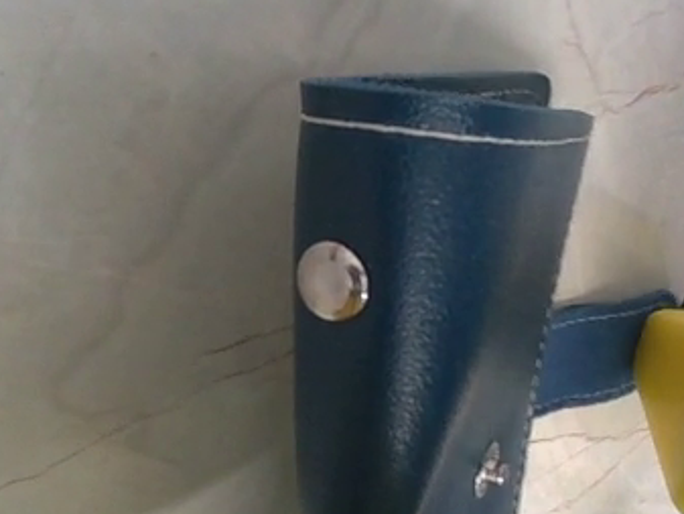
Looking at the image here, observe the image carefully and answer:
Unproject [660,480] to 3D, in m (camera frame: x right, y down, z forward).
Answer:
(0.082, 0.057, 0.199)

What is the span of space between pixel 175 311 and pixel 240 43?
1.32 inches

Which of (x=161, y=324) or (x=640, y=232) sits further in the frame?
(x=640, y=232)

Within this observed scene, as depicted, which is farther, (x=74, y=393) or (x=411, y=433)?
(x=74, y=393)

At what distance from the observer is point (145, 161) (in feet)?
0.308

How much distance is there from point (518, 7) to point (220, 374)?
7.2 cm

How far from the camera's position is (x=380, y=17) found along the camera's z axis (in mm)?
110

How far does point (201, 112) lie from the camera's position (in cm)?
9.7

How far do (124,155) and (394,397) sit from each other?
4.4 centimetres

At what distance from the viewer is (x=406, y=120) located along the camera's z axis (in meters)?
0.066

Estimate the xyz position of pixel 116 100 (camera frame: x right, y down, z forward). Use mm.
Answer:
(-25, -17, 90)

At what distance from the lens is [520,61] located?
12.9cm

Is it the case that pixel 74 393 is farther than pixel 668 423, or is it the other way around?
pixel 668 423

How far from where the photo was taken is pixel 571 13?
0.134m

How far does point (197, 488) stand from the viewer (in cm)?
10.9

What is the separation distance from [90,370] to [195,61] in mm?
38

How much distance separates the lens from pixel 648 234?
16.5 cm

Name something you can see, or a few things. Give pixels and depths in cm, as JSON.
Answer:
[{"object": "wallet", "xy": [423, 360], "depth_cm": 7.0}, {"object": "round silver stud", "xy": [335, 281], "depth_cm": 6.9}]
